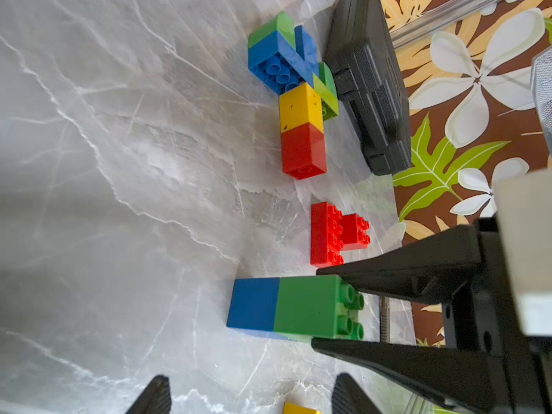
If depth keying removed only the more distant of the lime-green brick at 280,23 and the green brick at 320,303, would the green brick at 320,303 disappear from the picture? no
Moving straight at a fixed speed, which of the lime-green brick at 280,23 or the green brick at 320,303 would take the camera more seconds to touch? the lime-green brick
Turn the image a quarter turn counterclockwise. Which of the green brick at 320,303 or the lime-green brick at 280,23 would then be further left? the lime-green brick
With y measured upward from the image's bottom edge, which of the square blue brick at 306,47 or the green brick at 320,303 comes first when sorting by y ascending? the green brick
